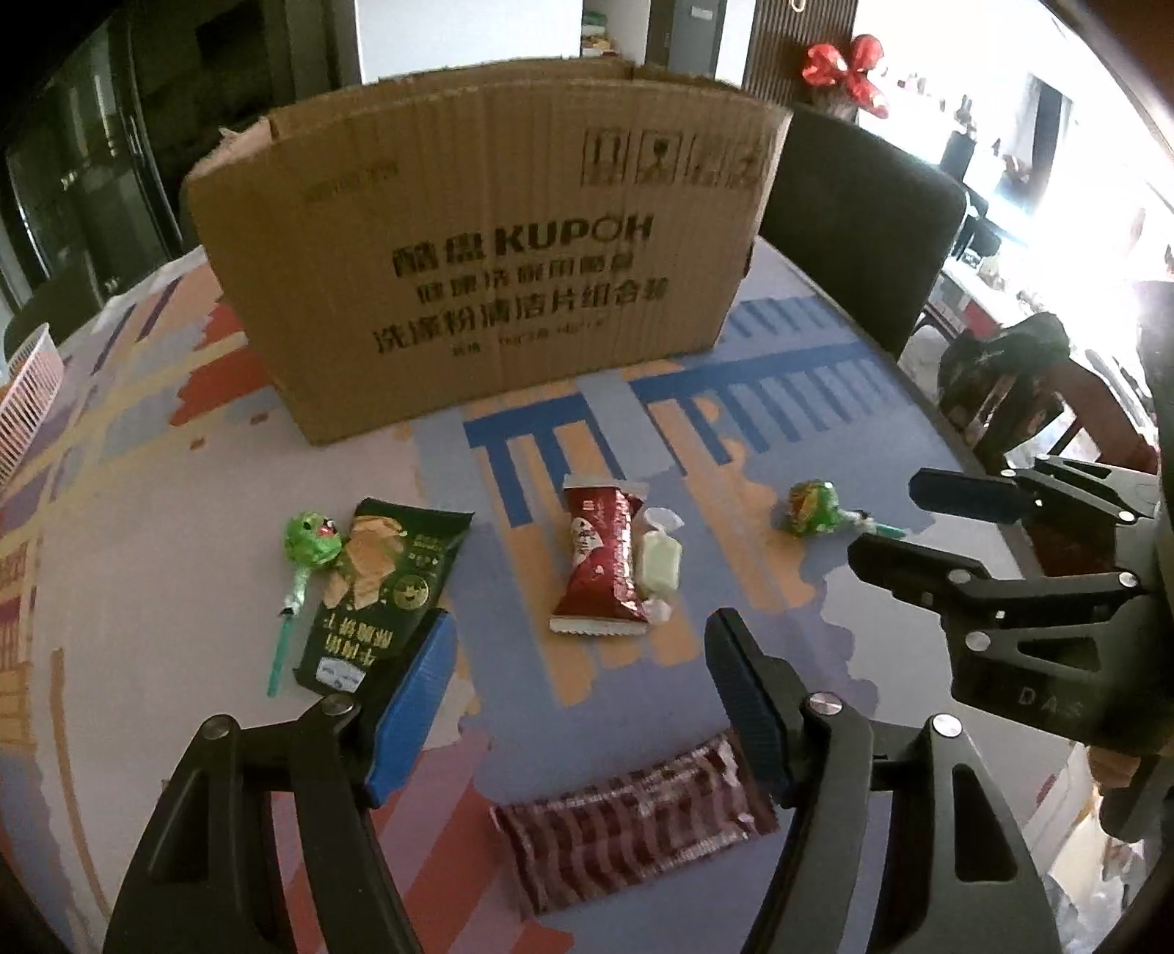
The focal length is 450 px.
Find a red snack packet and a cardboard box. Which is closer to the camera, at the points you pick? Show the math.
Red snack packet: pixel (601, 604), depth ~ 15.4 cm
Cardboard box: pixel (422, 243), depth ~ 13.3 cm
Depths: 13.3 < 15.4
Closer to the camera: cardboard box
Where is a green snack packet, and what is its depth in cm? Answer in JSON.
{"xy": [389, 574], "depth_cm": 15.9}
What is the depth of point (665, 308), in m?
0.202
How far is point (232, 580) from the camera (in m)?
0.161
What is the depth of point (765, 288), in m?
0.291
